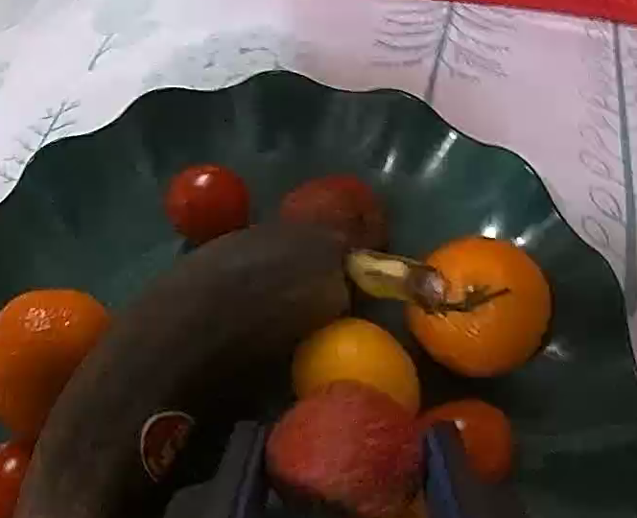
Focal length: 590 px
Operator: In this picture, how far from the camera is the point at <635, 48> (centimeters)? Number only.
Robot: 24.4
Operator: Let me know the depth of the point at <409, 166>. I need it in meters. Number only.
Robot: 0.196
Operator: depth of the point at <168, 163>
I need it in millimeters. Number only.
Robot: 212
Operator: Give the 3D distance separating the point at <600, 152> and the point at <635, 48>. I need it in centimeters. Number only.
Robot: 7.9
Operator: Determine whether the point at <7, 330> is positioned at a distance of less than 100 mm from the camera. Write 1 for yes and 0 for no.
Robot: 0
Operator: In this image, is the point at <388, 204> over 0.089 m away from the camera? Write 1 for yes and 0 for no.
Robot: 1
